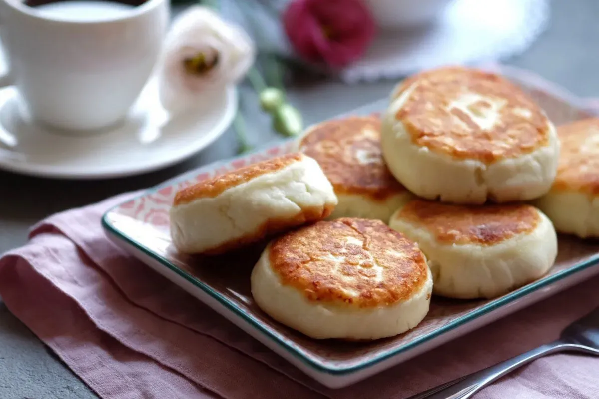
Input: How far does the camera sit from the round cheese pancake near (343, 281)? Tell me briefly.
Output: Close to 37.4 cm.
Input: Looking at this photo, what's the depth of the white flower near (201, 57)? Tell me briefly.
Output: Approximately 54.6 cm.
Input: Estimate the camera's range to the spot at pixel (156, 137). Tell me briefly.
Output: Maybe 51.7 cm.
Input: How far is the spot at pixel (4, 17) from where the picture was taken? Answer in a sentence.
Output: I'd say 47.6 cm.
